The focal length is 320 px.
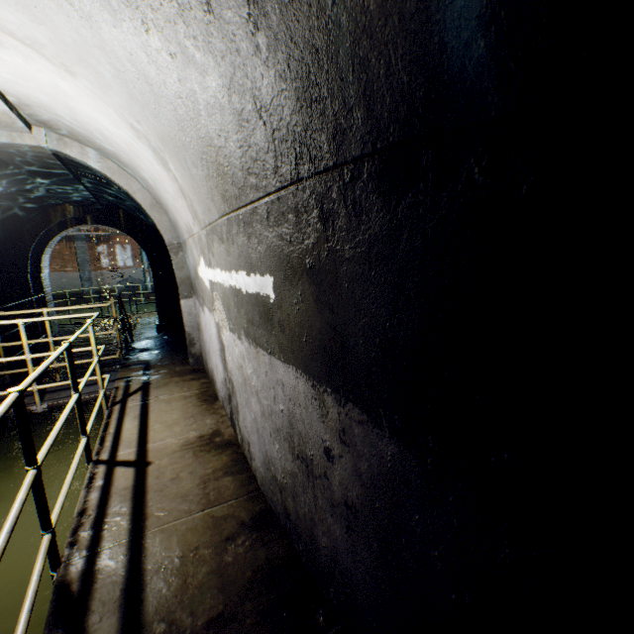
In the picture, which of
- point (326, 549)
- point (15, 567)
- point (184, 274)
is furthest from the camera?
point (184, 274)

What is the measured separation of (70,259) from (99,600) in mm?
25915

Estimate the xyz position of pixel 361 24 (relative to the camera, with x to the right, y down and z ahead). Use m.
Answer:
(0.11, -0.72, 0.78)

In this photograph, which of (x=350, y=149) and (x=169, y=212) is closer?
(x=350, y=149)

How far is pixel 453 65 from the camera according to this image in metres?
0.71

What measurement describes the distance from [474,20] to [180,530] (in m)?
3.07

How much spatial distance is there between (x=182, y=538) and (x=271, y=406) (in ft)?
3.85

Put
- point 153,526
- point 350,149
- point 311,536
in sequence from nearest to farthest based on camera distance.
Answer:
1. point 350,149
2. point 311,536
3. point 153,526

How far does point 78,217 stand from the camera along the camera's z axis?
34.3ft

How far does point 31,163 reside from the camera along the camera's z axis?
5.71 m

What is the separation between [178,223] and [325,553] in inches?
174

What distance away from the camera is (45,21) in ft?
6.82

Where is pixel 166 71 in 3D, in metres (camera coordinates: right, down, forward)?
(-0.78, -1.28, 1.65)

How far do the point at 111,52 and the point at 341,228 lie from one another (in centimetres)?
203

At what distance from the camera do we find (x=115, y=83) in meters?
2.30

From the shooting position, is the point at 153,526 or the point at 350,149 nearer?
the point at 350,149

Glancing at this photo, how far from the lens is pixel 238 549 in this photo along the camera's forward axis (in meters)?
2.17

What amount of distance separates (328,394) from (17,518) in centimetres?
168

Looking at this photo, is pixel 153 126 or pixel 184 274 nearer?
pixel 153 126

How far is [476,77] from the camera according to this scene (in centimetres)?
70

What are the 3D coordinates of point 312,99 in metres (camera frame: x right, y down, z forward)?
(-0.01, -0.69, 1.00)

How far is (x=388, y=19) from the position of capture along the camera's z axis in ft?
2.42

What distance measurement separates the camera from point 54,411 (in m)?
6.48
